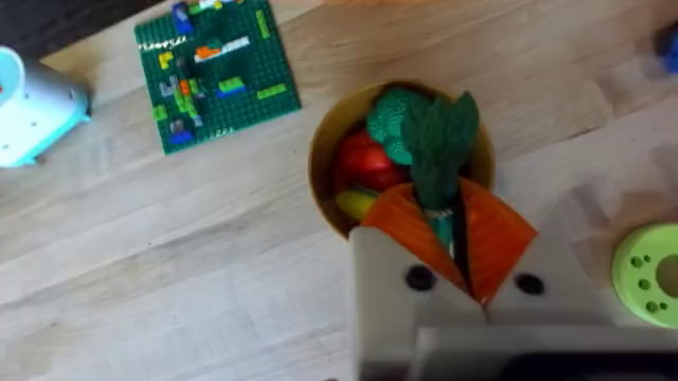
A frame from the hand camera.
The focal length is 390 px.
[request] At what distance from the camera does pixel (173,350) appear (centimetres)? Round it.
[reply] approx. 40 centimetres
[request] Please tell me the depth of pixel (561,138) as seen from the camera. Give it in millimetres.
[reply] approx. 378 millimetres
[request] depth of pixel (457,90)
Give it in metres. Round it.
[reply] approx. 0.40 metres
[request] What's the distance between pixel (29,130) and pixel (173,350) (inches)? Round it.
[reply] approx. 11 inches
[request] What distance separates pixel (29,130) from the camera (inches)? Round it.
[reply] approx. 16 inches
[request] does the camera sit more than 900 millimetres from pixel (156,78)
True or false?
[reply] false
